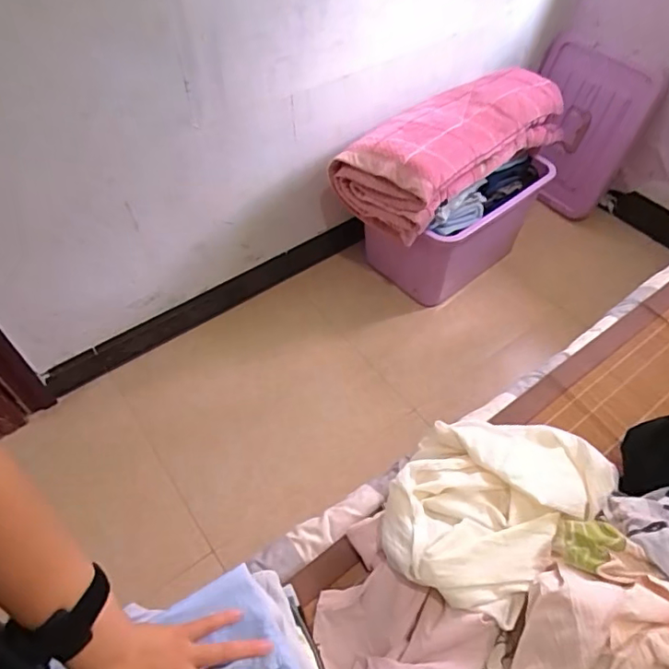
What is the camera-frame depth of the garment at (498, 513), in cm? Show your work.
Edges: (577, 435), (450, 606)
Actual span across the line of sight ≈ 30.3 cm
Span in the image = √((577 - 450)² + (606 - 435)²) = 213 px
Focal length ≈ 530 px
Distance from the camera = focal length × actual span / span in the image = 530 × 30.3 / 213 = 75.4 cm
